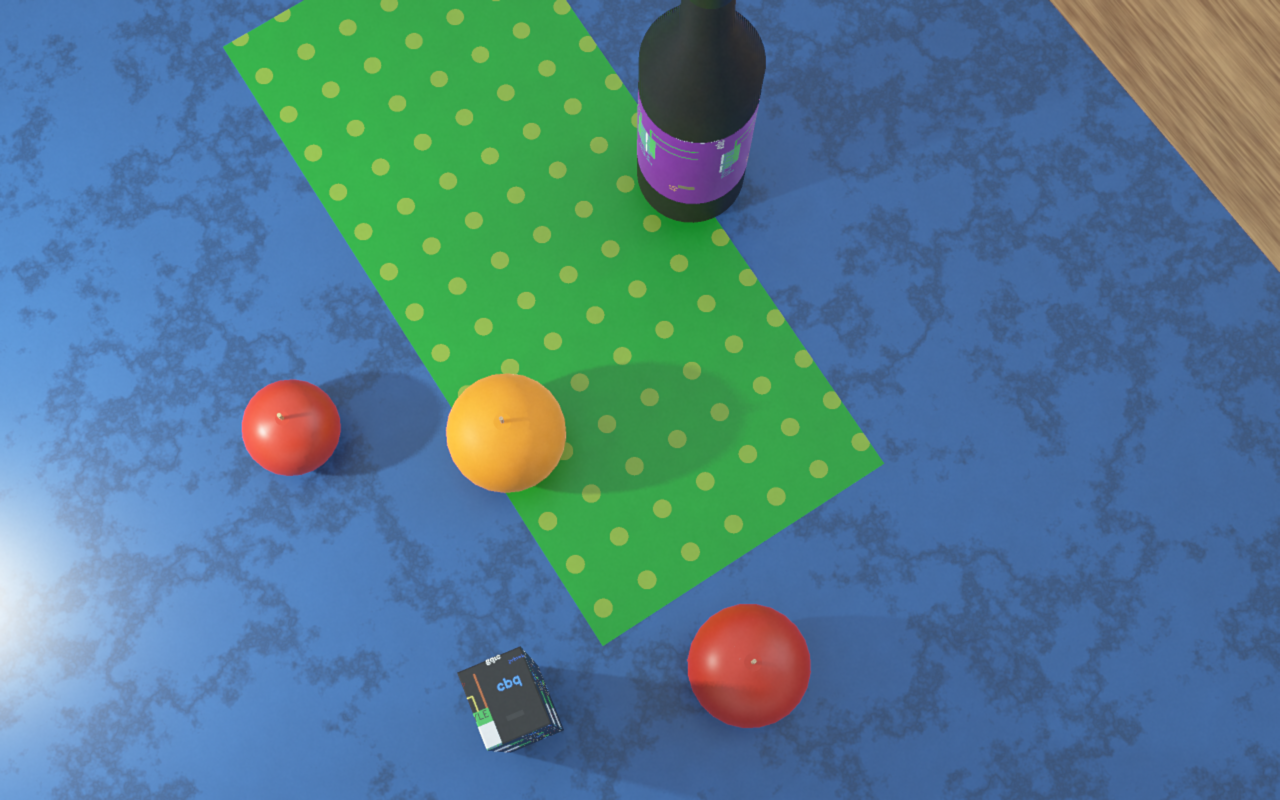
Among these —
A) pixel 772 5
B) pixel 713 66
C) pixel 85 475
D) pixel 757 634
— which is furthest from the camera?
pixel 772 5

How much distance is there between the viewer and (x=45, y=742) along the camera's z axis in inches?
41.70

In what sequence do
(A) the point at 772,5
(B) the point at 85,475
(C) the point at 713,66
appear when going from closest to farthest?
(C) the point at 713,66, (B) the point at 85,475, (A) the point at 772,5

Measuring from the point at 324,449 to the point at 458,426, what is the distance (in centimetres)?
9.2

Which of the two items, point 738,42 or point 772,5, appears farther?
point 772,5

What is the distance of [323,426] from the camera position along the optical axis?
3.466 feet

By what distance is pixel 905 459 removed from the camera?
1104 mm

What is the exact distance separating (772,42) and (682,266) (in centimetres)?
18.1

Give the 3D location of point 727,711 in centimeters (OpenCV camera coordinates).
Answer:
(5.4, 19.4, 101.1)

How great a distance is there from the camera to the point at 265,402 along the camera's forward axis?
105.3 centimetres

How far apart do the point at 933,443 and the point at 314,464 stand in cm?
41.5

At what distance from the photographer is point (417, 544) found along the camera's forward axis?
1.09 m

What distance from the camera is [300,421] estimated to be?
41.27 inches

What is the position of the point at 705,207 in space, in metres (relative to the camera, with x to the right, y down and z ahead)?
(0.045, -0.132, 1.111)

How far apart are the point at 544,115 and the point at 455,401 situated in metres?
0.23

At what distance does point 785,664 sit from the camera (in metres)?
1.01

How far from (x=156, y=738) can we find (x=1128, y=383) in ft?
2.27

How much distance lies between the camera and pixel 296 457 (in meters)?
1.05

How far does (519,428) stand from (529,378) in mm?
48

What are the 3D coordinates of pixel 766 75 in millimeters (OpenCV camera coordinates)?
(91, -232, 1164)

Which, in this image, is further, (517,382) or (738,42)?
(517,382)

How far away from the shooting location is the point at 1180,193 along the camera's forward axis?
1147 millimetres
